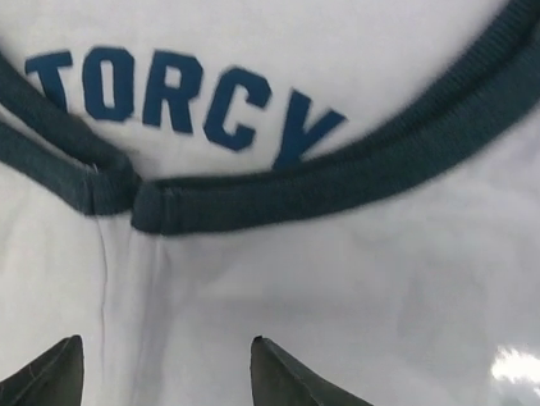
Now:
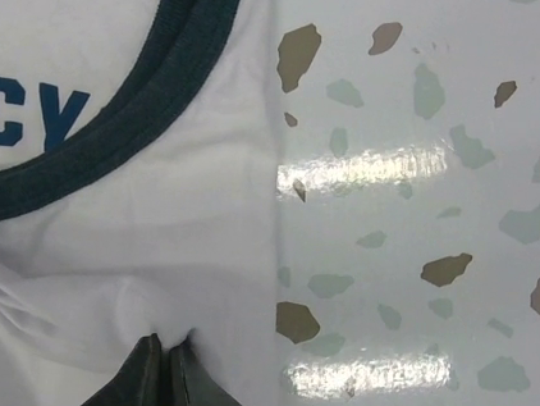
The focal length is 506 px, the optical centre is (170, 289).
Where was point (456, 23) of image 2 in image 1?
out of view
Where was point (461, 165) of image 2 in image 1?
out of view
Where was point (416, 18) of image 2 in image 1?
out of view
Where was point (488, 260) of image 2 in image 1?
out of view
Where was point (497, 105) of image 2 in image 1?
out of view
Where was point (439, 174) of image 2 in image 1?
out of view
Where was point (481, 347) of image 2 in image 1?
out of view
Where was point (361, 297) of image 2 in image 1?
out of view
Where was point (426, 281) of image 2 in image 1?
out of view
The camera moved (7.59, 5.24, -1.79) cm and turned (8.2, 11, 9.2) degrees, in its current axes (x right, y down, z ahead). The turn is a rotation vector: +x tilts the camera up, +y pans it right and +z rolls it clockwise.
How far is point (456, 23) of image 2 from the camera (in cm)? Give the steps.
In image 1: out of view, so can't triangulate
Depth ~ 18.1 cm
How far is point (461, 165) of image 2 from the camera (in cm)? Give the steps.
In image 1: out of view, so can't triangulate
Depth ~ 18.9 cm
